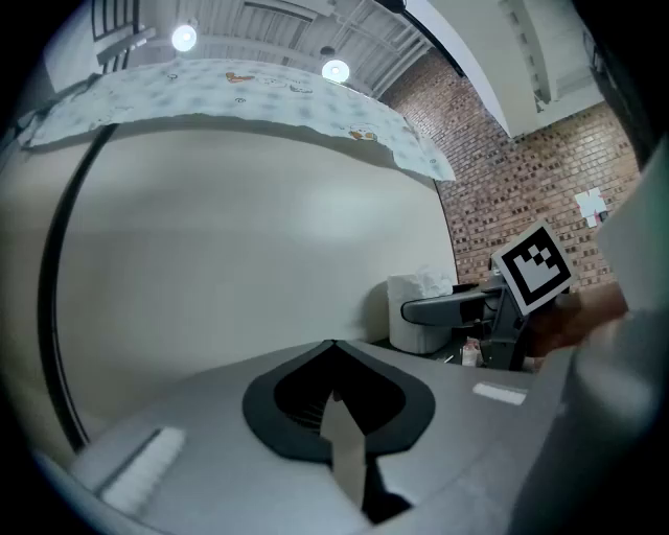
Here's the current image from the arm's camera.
- Point column 352, row 289 — depth (mm)?
- about 230 mm
- Straight-line distance, point column 440, row 215 to point column 229, row 259 (mm)?
- about 518 mm
- what is distance between point column 294, row 248 and point column 387, row 182
Use mm.
- about 269 mm
- How much farther away does point column 440, row 215 sit than point column 371, row 298 (mm)?
- about 164 mm
- closer to camera: point column 387, row 182 or point column 229, row 259?
- point column 229, row 259
